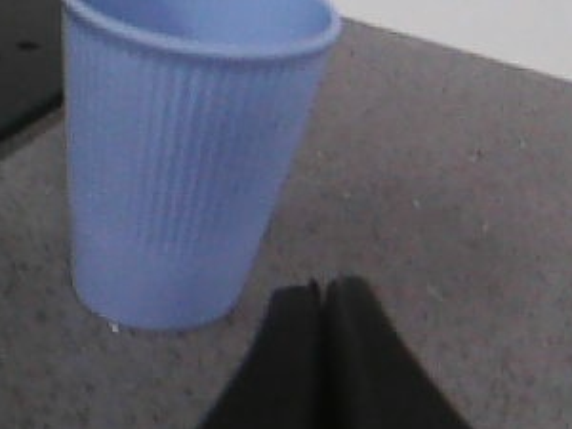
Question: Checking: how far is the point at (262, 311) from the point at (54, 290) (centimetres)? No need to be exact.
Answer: Somewhere around 7 centimetres.

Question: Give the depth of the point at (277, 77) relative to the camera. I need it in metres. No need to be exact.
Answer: I'd estimate 0.25 metres.

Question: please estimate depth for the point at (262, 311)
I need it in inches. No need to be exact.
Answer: Approximately 12 inches.

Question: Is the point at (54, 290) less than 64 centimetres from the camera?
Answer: yep

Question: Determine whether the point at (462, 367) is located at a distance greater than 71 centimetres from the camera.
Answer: nope

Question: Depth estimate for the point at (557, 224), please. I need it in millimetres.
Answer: The depth is 410 millimetres.

